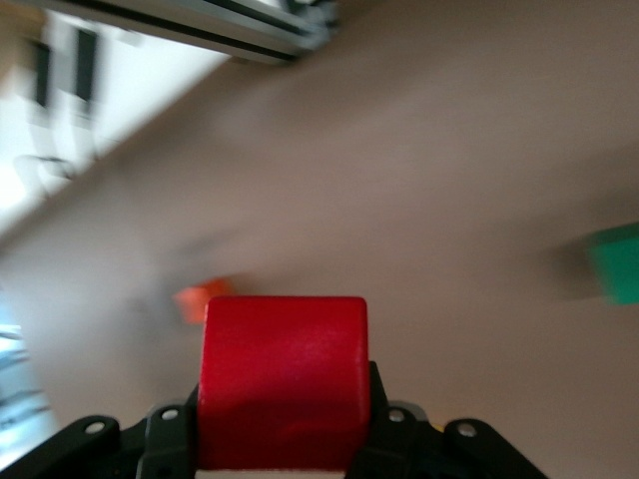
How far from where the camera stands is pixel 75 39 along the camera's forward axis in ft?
2.022

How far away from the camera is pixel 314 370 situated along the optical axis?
116 mm

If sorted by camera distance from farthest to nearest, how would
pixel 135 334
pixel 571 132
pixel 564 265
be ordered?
pixel 135 334
pixel 564 265
pixel 571 132

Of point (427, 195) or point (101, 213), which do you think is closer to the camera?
point (427, 195)

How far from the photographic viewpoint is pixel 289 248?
1.632 ft

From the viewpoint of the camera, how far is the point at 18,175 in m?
0.836

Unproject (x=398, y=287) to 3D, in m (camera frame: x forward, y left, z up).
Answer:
(0.430, -0.086, -0.052)

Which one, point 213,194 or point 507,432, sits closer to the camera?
point 507,432

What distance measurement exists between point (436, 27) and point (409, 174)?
13.6cm

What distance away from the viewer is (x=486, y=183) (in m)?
0.360

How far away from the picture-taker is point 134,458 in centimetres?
10.4

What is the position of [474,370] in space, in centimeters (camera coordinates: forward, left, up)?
(40.7, -16.2, -13.7)

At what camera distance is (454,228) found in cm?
38.4

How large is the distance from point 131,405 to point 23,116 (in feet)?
2.060

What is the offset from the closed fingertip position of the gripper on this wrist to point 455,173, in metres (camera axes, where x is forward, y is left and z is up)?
(0.209, -0.140, 0.125)

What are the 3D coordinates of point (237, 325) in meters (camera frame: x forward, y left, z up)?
(0.120, 0.026, -0.026)

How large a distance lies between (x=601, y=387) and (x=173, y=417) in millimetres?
389

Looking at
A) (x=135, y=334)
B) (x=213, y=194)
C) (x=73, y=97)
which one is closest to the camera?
(x=213, y=194)

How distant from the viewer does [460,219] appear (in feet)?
1.245

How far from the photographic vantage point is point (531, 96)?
32.6 centimetres

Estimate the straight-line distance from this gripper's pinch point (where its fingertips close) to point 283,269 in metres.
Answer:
0.349

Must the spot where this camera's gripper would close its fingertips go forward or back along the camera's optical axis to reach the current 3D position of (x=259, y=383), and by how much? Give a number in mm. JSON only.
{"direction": "back", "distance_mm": 49}

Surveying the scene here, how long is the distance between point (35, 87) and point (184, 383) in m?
0.597

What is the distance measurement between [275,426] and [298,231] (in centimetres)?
37.8

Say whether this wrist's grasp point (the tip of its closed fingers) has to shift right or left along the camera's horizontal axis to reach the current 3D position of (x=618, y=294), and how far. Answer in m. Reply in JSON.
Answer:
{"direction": "right", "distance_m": 0.228}

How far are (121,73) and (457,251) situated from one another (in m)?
0.558

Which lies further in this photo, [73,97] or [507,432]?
[73,97]
